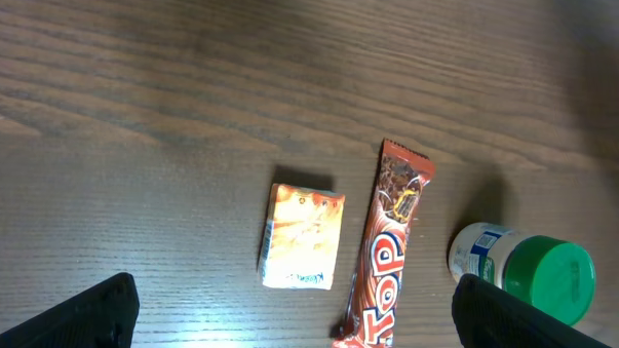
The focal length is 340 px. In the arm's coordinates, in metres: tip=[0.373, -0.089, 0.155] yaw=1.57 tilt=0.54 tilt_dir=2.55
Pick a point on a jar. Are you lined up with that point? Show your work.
Jar: pixel (538, 266)
Spot straight below the gripper: (223, 215)
Error right in the picture ≈ 0.209 m
Error up in the picture ≈ -0.033 m
Picture right, in the arm's axes = (cos(yaw), sin(yaw)) = (cos(1.57), sin(1.57)) = (0.001, 1.000)
Picture up, in the arm's axes = (-sin(yaw), cos(yaw)) = (-1.000, 0.001)
Move = error right × picture right + error up × picture up = 0.209 × (0.001, 1.000) + (-0.033) × (-1.000, 0.001) = (0.033, 0.209) m
New position = tip + move = (0.373, -0.089) + (0.033, 0.209) = (0.406, 0.120) m
Distance to move = √(0.033² + 0.209²) = 0.212 m
Lined up (within 0.02 m)? 0.212 ≥ 0.02, so no
